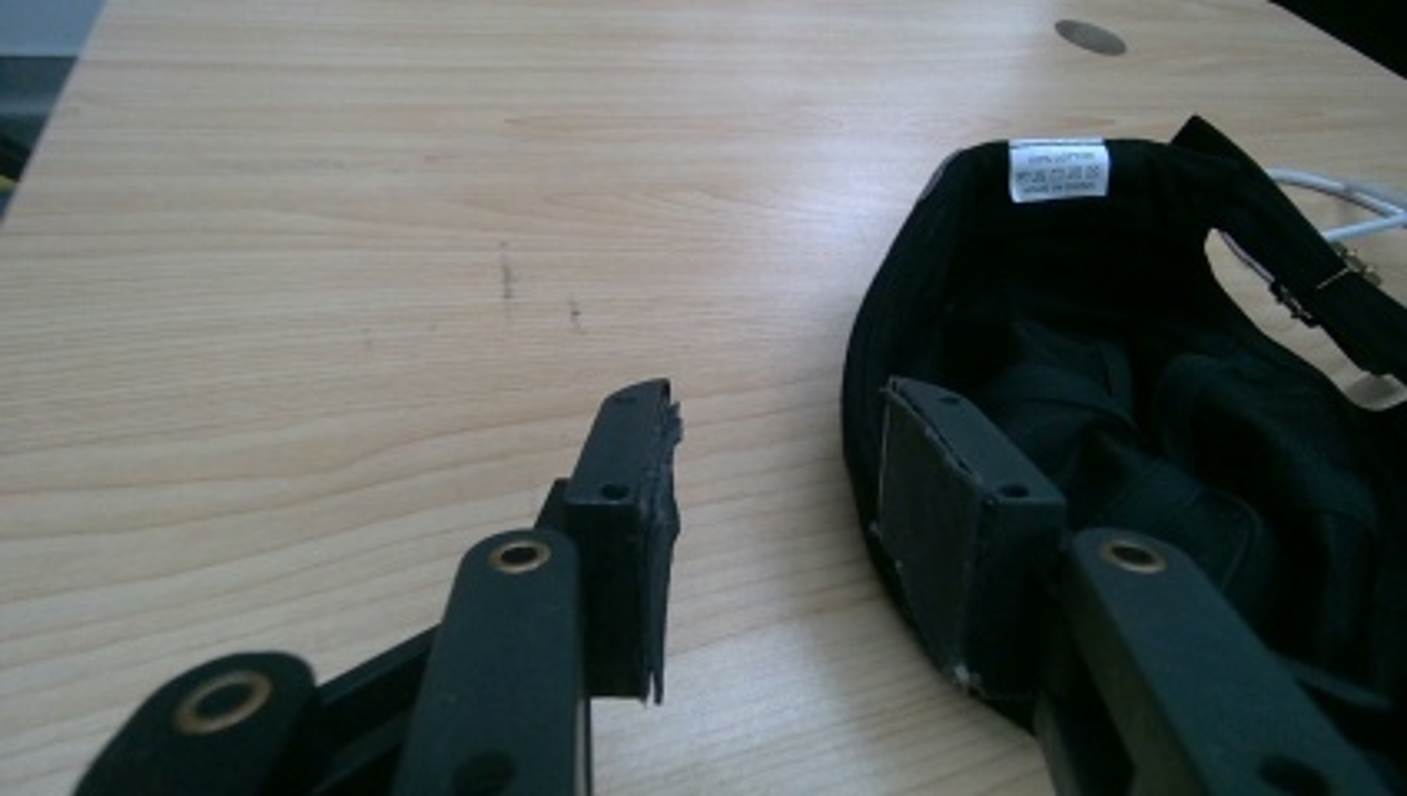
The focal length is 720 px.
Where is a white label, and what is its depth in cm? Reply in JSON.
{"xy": [1056, 167], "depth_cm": 22.3}
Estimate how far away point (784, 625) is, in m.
0.18
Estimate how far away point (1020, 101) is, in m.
0.39
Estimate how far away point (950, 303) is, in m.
0.24
